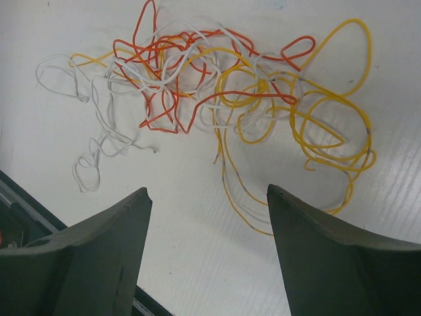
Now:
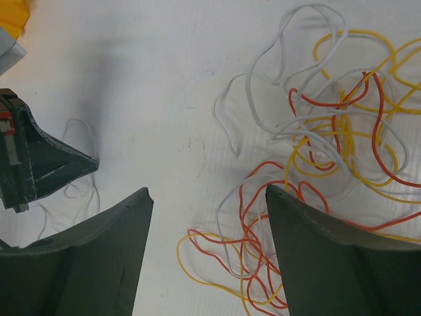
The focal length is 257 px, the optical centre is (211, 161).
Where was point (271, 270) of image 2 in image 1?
hidden
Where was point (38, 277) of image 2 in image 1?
on the gripper
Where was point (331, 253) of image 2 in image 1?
on the gripper
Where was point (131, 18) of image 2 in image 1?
out of view
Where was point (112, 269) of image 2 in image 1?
on the gripper
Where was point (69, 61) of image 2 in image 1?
out of view
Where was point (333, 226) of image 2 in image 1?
on the gripper
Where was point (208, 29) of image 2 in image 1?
out of view
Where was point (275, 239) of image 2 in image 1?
on the gripper
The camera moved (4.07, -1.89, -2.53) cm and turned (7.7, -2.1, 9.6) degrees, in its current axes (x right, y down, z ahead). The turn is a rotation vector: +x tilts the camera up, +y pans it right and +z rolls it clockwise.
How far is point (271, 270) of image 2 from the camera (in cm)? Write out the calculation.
Match in image 1: hidden, so can't triangulate
Depth by eye ≈ 20.6 cm
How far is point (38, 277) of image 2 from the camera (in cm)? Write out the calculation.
Match in image 1: it moves with the camera, so can't triangulate
Depth by eye ≈ 5.2 cm
